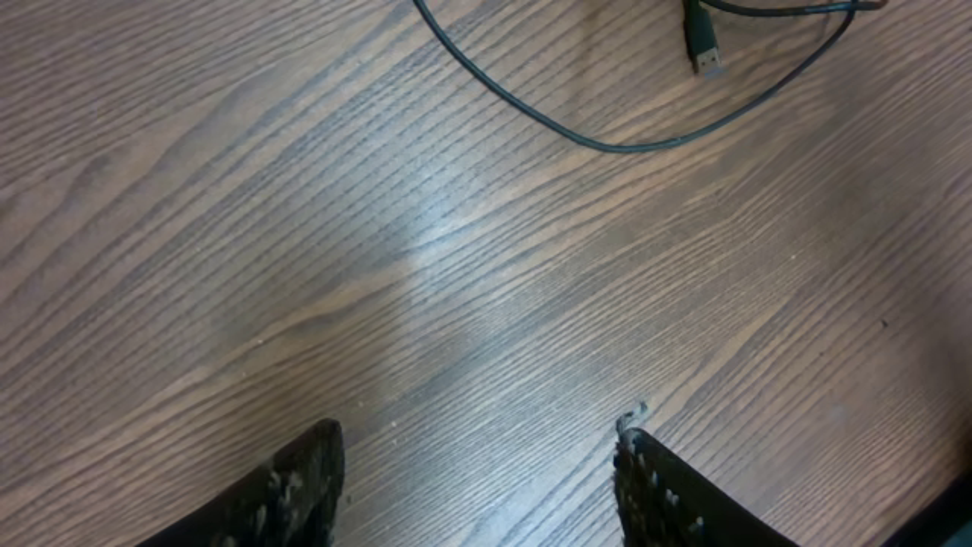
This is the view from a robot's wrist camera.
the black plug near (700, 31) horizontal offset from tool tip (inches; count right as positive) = 5
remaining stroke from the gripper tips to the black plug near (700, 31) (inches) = 11
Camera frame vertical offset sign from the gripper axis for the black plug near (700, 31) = up
